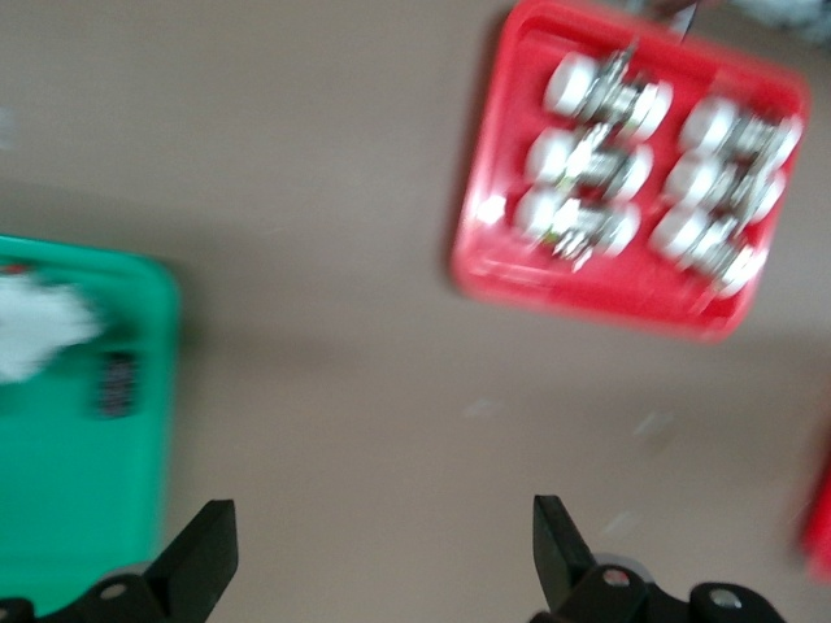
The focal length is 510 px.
For the fingers to line up with the green tray at 82,473, the hand should shift 289 mm to the left.
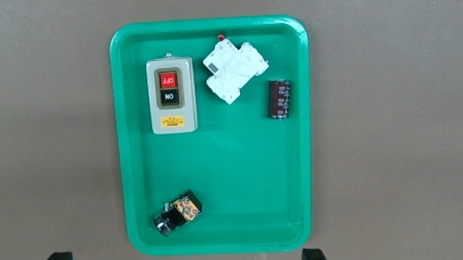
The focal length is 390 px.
For the fingers to line up with the green tray at 245,161, the hand should shift 55 mm to the right.
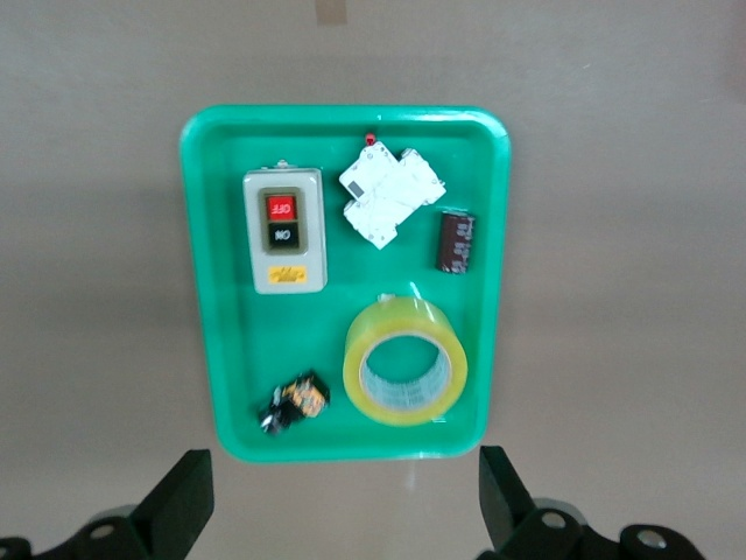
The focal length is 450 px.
For the fingers to line up with the green tray at 262,338, the hand should shift 100 mm to the left.
